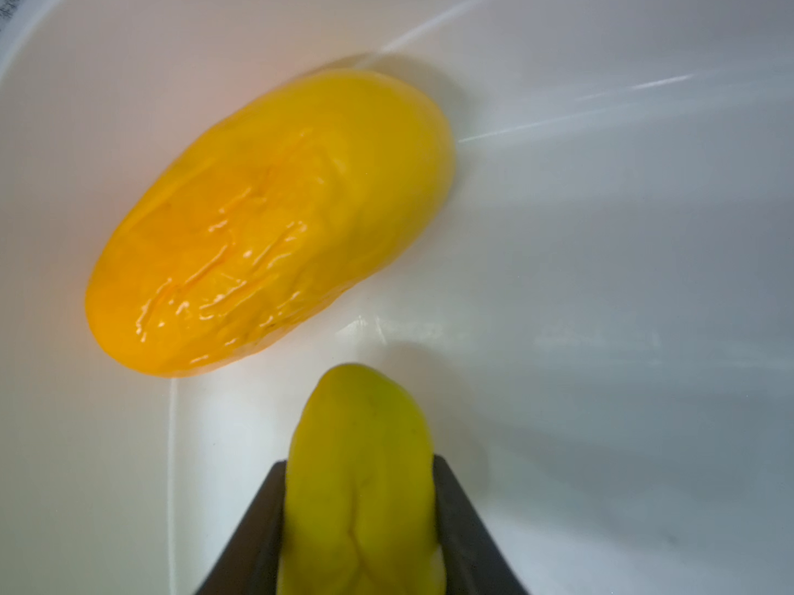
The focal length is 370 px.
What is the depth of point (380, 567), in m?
0.069
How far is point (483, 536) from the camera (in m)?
0.068
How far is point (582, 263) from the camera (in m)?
0.109
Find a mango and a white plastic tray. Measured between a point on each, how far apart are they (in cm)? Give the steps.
Mango: pixel (360, 534), depth ≈ 7.2 cm
White plastic tray: pixel (618, 323), depth ≈ 10.6 cm
Offset in the image plane ≈ 8.2 cm
Depth offset = 10.6 − 7.2 = 3.4 cm
Straight-line distance = √(offset in the image plane² + depth offset²) = √(8.2² + 3.4²) = 8.9 cm
